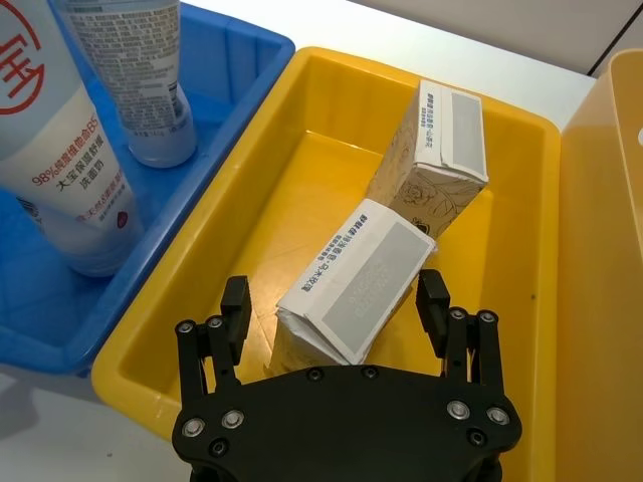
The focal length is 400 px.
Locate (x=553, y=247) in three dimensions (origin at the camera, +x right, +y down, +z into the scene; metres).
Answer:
(0.119, 0.004, 0.203)

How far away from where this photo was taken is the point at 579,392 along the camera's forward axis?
0.157 m

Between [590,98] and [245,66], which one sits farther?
[245,66]

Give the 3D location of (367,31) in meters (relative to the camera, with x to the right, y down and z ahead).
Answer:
(0.044, -0.209, 0.394)

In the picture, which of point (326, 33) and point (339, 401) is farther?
point (326, 33)

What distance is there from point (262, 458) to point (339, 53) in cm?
23.9

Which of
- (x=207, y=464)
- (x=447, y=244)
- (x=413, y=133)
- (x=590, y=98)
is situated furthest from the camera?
(x=447, y=244)

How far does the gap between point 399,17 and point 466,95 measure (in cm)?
28.9

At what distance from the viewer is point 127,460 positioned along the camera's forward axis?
0.194m

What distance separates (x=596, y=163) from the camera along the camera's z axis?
196mm

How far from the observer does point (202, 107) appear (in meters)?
0.312

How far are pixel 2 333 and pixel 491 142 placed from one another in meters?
0.281

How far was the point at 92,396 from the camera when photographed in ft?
0.677

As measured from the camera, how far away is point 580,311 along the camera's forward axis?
0.567 ft

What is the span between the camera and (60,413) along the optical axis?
0.659 feet

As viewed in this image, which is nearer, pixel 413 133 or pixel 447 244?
pixel 413 133

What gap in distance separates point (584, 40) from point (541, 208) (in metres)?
0.270

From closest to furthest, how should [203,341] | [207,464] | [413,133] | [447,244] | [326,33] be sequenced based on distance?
[207,464]
[203,341]
[413,133]
[447,244]
[326,33]

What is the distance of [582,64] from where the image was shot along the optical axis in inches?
15.46

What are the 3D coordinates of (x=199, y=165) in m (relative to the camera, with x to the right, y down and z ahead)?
(-0.062, -0.038, 0.199)

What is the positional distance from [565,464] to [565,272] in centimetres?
8.6

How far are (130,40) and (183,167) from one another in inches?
3.95

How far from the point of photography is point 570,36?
14.83 inches
